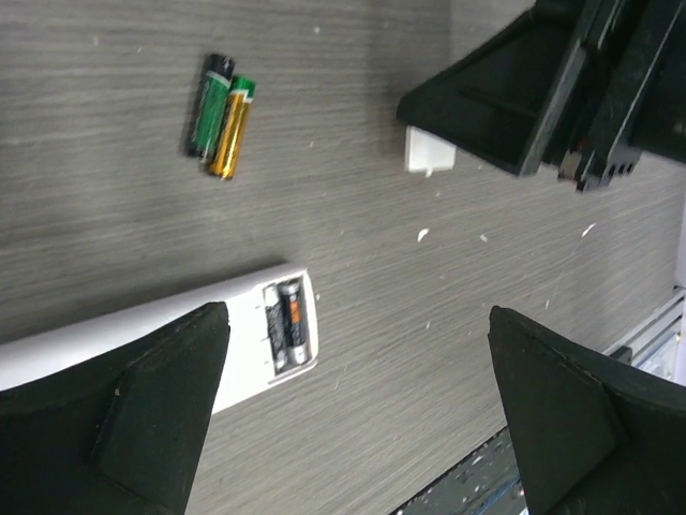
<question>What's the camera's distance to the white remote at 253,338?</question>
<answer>The camera is 20.9 cm from the white remote at 253,338.</answer>
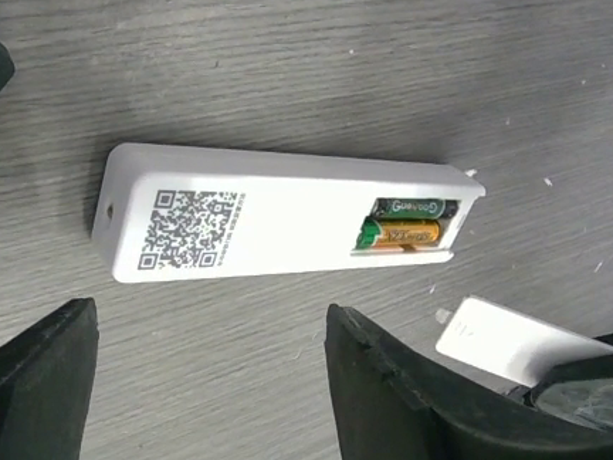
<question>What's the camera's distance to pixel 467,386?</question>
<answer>The camera is 9.6 cm from pixel 467,386.</answer>
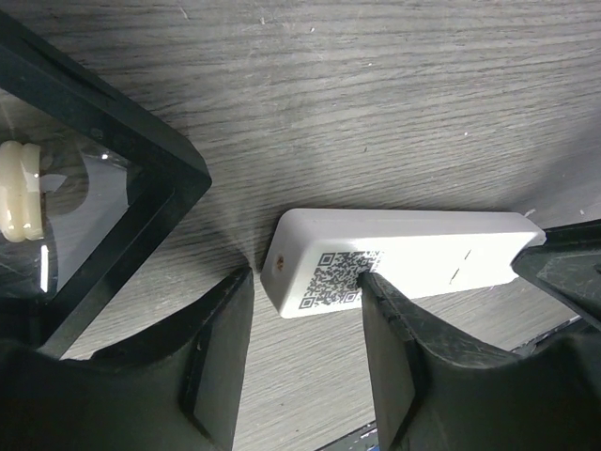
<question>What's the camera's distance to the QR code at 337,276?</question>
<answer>The camera is 14.0 cm from the QR code at 337,276.</answer>
